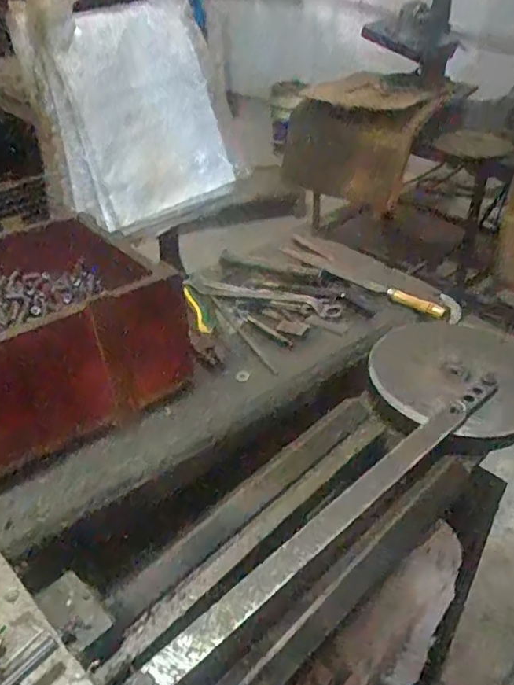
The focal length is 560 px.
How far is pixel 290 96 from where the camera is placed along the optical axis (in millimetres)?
801

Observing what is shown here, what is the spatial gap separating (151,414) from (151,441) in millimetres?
33

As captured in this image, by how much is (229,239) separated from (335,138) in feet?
0.86

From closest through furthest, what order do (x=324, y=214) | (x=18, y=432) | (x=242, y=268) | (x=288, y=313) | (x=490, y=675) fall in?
(x=18, y=432) < (x=288, y=313) < (x=242, y=268) < (x=324, y=214) < (x=490, y=675)

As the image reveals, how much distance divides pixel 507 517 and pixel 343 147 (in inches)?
48.41

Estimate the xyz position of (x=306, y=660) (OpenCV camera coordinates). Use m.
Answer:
(0.046, 0.299, 0.527)

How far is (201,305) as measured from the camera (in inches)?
33.37

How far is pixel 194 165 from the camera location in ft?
2.90

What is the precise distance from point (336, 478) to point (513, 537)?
123.6 cm

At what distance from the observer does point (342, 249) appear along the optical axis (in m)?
1.04

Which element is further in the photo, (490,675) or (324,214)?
(490,675)

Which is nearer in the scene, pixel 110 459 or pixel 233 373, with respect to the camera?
pixel 110 459

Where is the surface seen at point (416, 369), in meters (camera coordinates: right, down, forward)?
(0.187, 0.031, 0.653)

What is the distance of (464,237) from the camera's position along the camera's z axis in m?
0.89

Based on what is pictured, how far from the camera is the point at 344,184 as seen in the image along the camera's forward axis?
0.97 m

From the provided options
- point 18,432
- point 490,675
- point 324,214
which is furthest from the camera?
point 490,675

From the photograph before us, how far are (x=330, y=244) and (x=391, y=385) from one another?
0.47m

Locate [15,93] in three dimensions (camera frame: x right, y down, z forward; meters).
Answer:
(-0.388, -0.400, 0.892)

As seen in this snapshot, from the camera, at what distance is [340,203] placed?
3.304ft

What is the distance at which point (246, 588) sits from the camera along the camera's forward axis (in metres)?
0.44

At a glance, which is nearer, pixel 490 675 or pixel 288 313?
pixel 288 313

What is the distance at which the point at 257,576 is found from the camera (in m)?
0.44

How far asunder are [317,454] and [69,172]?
2.105 ft
